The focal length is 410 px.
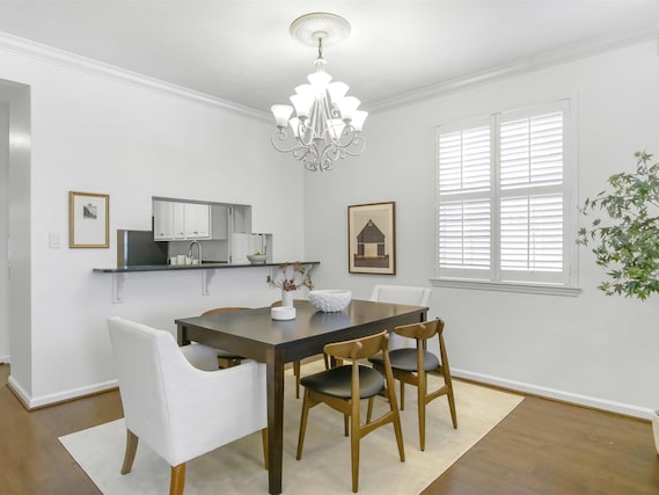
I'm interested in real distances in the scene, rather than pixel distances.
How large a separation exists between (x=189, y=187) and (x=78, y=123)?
1065 millimetres

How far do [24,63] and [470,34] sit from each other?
327 cm

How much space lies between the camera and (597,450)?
8.22ft

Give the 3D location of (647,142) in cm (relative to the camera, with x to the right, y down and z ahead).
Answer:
(224, -74, 293)

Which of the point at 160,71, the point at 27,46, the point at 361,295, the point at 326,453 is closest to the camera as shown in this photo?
the point at 326,453

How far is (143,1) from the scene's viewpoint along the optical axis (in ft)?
8.12

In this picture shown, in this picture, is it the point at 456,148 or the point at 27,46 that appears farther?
the point at 456,148

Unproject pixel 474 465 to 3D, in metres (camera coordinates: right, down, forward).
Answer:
(0.81, 1.22, 2.32)

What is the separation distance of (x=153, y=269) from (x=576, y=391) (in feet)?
11.5

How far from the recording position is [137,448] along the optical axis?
2.34m

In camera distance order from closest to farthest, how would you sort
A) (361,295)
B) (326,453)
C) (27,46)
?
1. (326,453)
2. (27,46)
3. (361,295)

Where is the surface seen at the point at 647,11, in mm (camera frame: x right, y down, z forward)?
(2041, -1514, 2669)

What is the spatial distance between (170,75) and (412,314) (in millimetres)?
2890

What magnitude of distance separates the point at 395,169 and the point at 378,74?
3.33 feet

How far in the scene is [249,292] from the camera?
4.54 meters

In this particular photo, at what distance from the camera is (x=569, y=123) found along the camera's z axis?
10.6 ft

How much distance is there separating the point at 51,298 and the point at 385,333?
2590 mm

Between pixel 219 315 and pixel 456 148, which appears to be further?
pixel 456 148

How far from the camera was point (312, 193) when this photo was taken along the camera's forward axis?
5.11 metres

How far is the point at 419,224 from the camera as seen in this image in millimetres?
4111

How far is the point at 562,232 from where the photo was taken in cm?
326

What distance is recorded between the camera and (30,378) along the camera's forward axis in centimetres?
307

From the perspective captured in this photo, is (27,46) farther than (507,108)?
No
